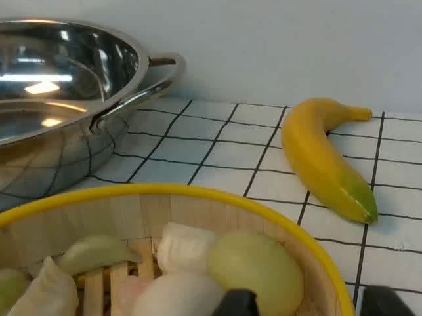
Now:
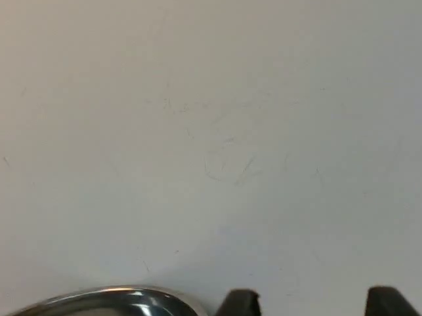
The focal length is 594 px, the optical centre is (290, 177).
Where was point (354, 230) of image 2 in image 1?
out of view
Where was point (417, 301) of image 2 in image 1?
[384, 71]
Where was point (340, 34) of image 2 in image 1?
out of view
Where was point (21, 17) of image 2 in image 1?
out of view
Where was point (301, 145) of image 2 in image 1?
out of view
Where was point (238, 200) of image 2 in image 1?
out of view
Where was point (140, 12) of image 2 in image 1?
out of view
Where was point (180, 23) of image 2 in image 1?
out of view
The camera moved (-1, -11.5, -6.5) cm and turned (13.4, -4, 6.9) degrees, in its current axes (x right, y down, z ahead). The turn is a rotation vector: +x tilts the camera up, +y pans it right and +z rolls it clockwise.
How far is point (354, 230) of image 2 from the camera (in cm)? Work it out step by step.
Same point in image 1: out of view, so can't triangulate
Estimated depth ~ 62.4 cm
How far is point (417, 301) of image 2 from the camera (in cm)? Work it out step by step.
Same point in image 1: (384, 71)
Lens distortion: small
Without the rotation = (384, 71) rotated by (-13.4, 4, -6.9) degrees = (420, 197)
Shift in y = 197 - 301 = -104 px
Pixels from centre = 197 - 177 = 20 px
Depth = (focal length * move down - pixels from centre * move ahead) / shift = (594 * (-11.5) - 20 * (-6.5)) / (-104) = (-6831 - (-130)) / (-104) = -6701 / (-104) = 64.4 cm
